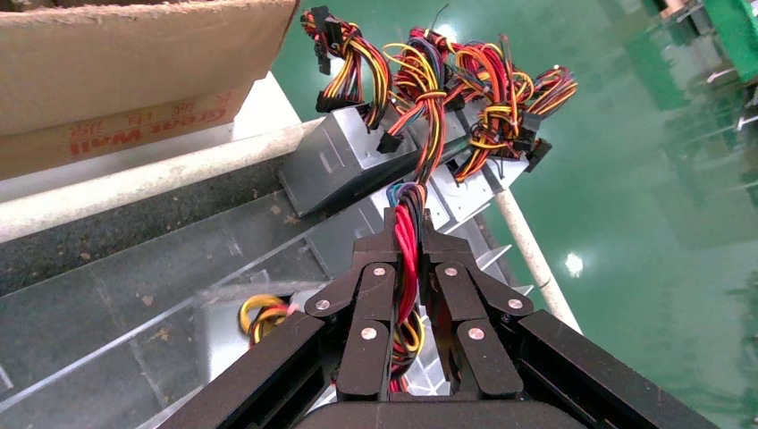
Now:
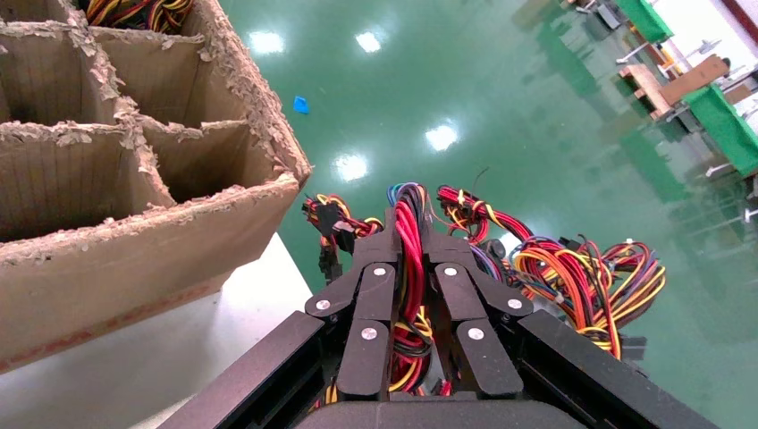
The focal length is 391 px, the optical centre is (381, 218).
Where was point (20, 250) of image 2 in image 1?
[121, 9]
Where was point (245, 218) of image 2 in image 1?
[257, 24]
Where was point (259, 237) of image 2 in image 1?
[267, 52]
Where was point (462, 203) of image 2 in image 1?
[427, 39]
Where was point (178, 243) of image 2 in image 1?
[211, 36]
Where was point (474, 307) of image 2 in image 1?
on the gripper
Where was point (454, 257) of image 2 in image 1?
on the gripper
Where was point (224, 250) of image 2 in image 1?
[242, 59]
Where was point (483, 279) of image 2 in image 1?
on the gripper
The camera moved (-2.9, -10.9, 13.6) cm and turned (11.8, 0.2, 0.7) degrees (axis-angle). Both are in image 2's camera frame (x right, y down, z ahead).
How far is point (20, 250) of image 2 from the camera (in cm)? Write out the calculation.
Match in image 1: (121, 9)
Lens distortion: small
With the camera's turn undone = (121, 9) rotated by (-11.8, -0.2, -0.7) degrees = (138, 106)
Disparity in y = 106 - 250 = -144 px
Pixels from centre = 106 - 218 = -112 px
Depth = (focal length * move down - pixels from centre * move ahead) / disparity = (391 * (-10.9) - (-112) * 13.6) / (-144) = (-4261.9 - (-1523.2)) / (-144) = -2738.7 / (-144) = 19.0 cm
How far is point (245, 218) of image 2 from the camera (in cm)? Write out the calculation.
Match in image 1: (257, 24)
Lens distortion: small
With the camera's turn undone = (257, 24) rotated by (-11.8, -0.2, -0.7) degrees = (263, 117)
Disparity in y = 117 - 218 = -101 px
Pixels from centre = 117 - 218 = -101 px
Depth = (focal length * move down - pixels from centre * move ahead) / disparity = (391 * (-10.9) - (-101) * 13.6) / (-101) = (-4261.9 - (-1373.6)) / (-101) = -2888.3 / (-101) = 28.6 cm
